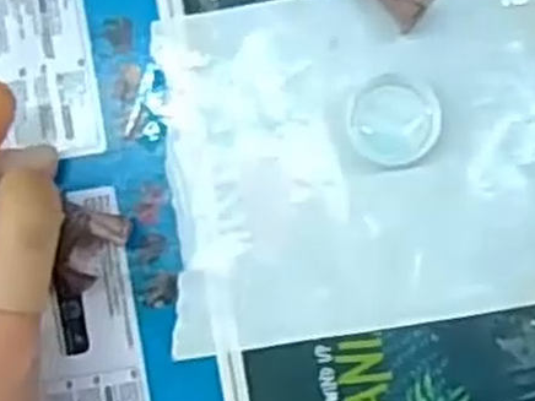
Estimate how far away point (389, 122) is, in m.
0.340
